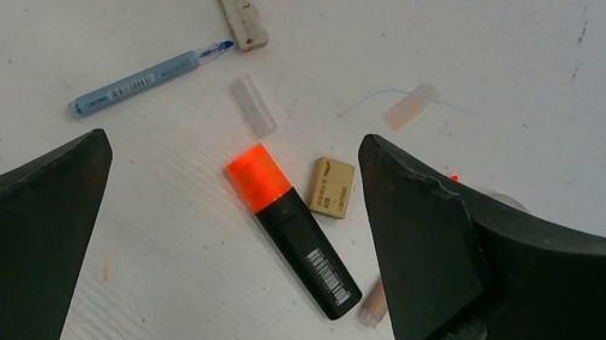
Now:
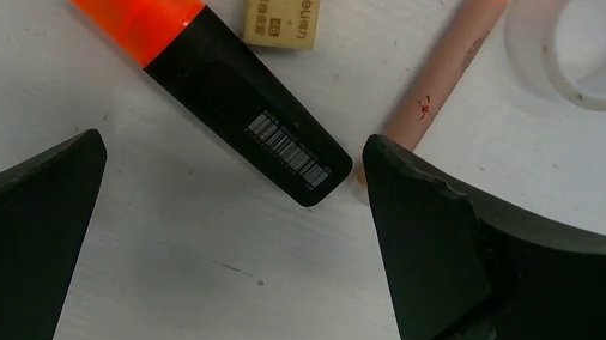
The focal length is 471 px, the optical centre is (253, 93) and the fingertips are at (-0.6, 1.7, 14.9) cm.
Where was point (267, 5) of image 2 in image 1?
[324, 191]
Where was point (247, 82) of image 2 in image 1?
[310, 229]
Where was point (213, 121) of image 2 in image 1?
[287, 249]
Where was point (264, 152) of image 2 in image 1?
[313, 274]
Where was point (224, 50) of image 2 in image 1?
[299, 210]
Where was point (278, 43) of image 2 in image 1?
[327, 211]
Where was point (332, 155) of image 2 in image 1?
[351, 285]
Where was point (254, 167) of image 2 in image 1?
[305, 286]
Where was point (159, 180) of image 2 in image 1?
[244, 290]
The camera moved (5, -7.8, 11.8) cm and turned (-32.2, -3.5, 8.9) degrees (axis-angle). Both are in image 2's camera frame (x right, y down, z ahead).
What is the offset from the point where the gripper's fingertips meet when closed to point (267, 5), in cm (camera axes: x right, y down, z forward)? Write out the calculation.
In image 1: (324, 191)
Lens distortion: small
With the camera's turn undone = (324, 191) rotated by (32.2, 3.5, -8.9) degrees = (352, -98)
Shift in y = -98 - 5 = -103 px
Pixels from centre = -98 - 93 = -191 px
Depth = (focal length * move down - pixels from centre * move ahead) / shift = (471 * (-7.8) - (-191) * 11.8) / (-103) = (-3673.8 - (-2253.8)) / (-103) = -1420 / (-103) = 13.8 cm
Right of the camera = (x - centre x) * depth / focal length = (267 - 253) * 13.8 / 471 = 0.4 cm
Down from the camera = (y - centre y) * depth / focal length = (5 - 93) * 13.8 / 471 = -2.6 cm
Offset = (right, down, depth) - fingertips = (0.4, -2.6, 13.8) - (-0.6, 1.7, 14.9) = (1.0, -4.3, -1.1) cm
Between the fingers? no
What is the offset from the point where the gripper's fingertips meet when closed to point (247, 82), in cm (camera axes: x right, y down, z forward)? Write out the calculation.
In image 1: (310, 229)
Lens distortion: small
With the camera's turn undone = (310, 229) rotated by (32.2, 3.5, -8.9) degrees = (340, -55)
Shift in y = -55 - 82 = -137 px
Pixels from centre = -55 - 93 = -148 px
Depth = (focal length * move down - pixels from centre * move ahead) / shift = (471 * (-7.8) - (-148) * 11.8) / (-137) = (-3673.8 - (-1746.4)) / (-137) = -1927.4 / (-137) = 14.1 cm
Right of the camera = (x - centre x) * depth / focal length = (247 - 253) * 14.1 / 471 = -0.2 cm
Down from the camera = (y - centre y) * depth / focal length = (82 - 93) * 14.1 / 471 = -0.3 cm
Offset = (right, down, depth) - fingertips = (-0.2, -0.3, 14.1) - (-0.6, 1.7, 14.9) = (0.4, -2.0, -0.8) cm
Between the fingers? no
